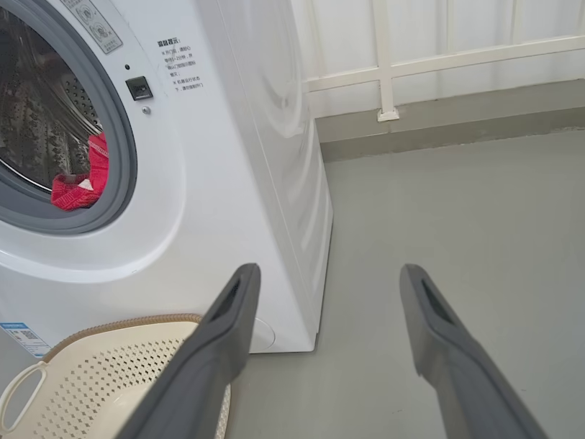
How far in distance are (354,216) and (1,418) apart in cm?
71.9

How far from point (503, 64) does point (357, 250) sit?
80.6 cm

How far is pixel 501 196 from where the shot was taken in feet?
2.56

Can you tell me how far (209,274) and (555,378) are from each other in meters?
0.49

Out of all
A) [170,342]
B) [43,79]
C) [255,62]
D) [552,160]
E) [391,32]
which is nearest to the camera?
[255,62]

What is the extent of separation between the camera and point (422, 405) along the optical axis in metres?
0.47

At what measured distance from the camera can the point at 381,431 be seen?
462 mm

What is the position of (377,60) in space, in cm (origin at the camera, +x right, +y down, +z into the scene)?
(25.9, -48.4, 105.1)

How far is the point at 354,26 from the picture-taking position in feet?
3.36

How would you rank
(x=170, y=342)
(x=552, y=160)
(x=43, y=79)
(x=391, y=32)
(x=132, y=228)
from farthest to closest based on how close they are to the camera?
(x=391, y=32), (x=552, y=160), (x=43, y=79), (x=170, y=342), (x=132, y=228)

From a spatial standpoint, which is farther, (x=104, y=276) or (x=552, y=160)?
(x=552, y=160)

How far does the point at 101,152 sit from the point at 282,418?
0.46 metres

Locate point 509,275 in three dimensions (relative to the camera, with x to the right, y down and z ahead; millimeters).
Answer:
(388, 100, 603)

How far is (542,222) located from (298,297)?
53.6cm

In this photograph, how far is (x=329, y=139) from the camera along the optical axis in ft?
3.62

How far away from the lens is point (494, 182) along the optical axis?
826 mm

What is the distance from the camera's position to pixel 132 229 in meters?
0.49

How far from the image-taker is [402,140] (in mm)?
1048

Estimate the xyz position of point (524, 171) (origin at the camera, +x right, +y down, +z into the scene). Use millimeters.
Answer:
(575, -119, 831)

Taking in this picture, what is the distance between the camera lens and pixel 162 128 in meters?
0.39

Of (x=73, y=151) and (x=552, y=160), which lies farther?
(x=552, y=160)

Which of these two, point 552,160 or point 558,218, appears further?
point 552,160

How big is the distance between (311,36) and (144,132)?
83.5 centimetres
